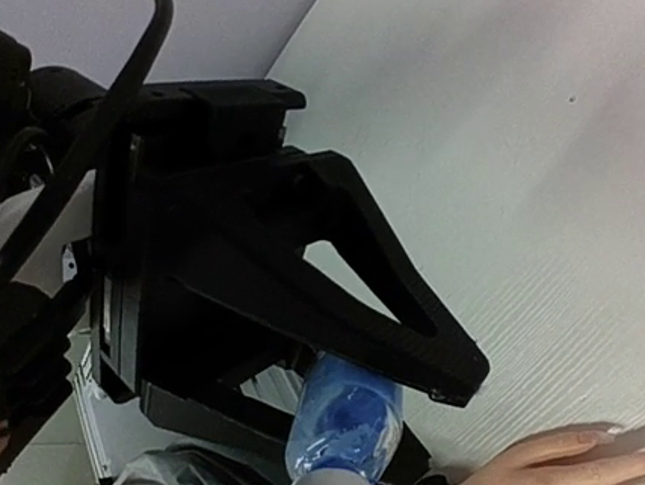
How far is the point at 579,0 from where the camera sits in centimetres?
33.9

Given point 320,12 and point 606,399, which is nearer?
point 606,399

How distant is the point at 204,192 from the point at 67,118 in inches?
3.15

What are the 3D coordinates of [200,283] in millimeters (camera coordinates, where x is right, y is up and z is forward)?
(-28, -9, 116)

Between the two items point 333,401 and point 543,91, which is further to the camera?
point 543,91

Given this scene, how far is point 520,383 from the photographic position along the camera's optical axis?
343mm

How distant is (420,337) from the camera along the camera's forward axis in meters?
0.113

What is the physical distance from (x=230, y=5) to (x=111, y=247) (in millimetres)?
493

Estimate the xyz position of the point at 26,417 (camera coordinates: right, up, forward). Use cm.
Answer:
(-6.5, -3.8, 9.7)

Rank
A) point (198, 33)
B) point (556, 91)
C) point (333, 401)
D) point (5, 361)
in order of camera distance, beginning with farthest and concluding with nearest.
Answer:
point (198, 33)
point (556, 91)
point (333, 401)
point (5, 361)

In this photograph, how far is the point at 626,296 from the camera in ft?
0.974

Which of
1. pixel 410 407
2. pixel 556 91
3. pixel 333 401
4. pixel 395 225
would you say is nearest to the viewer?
pixel 333 401

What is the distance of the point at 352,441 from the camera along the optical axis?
0.333ft

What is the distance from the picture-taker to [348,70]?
1.688ft

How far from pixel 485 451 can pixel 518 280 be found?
0.130m

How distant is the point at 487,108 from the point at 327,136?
0.601 ft

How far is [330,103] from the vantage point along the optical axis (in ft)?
1.727

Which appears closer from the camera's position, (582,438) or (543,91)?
(582,438)

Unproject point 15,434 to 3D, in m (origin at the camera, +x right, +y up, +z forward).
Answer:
(-0.067, -0.041, 0.095)

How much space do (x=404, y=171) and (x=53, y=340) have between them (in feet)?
1.244

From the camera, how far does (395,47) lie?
1.546ft

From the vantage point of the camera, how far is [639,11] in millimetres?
303

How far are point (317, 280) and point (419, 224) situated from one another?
12.86 inches
